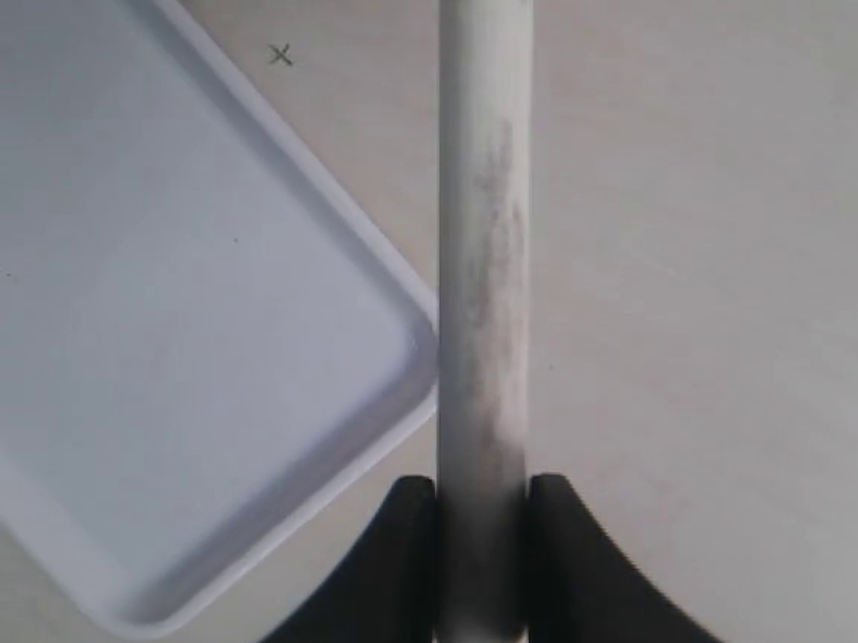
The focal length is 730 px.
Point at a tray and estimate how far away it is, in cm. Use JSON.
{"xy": [404, 374], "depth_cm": 26.5}
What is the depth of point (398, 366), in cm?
26.5
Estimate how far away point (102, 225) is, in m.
0.27
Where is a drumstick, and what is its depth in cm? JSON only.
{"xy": [484, 298], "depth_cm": 10.3}
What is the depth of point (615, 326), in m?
0.25
